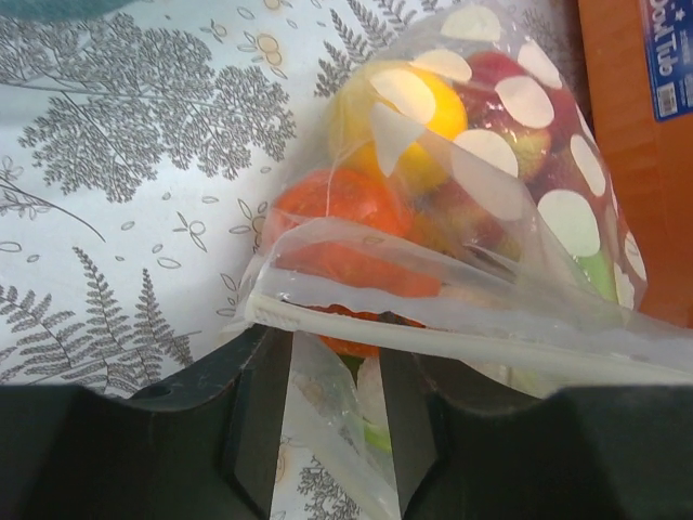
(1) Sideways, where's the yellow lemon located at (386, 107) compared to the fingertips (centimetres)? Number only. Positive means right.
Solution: 2.0
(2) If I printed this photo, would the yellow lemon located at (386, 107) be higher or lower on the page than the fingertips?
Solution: higher
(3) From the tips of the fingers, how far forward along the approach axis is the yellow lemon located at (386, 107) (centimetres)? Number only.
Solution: 7.1
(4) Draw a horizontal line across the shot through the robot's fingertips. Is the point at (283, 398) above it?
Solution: no
